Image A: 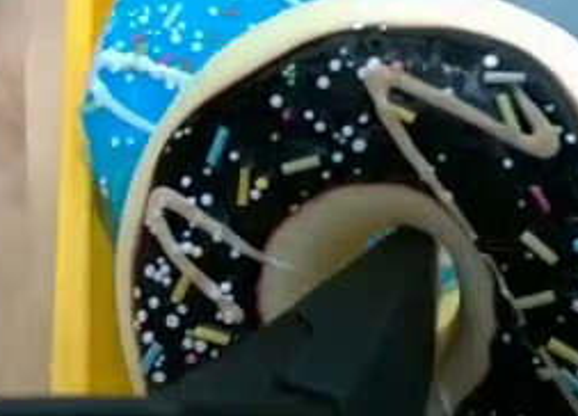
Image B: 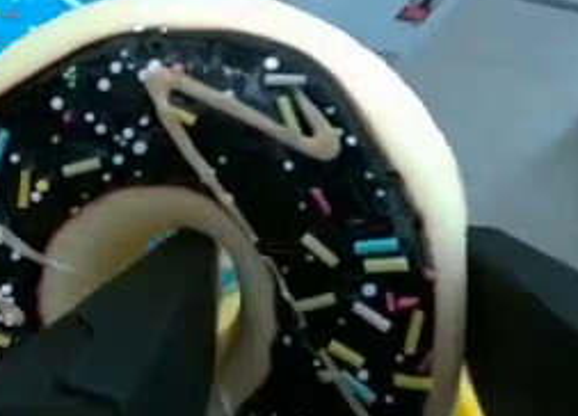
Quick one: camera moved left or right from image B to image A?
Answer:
left
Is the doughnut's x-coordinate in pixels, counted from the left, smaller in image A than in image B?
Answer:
no
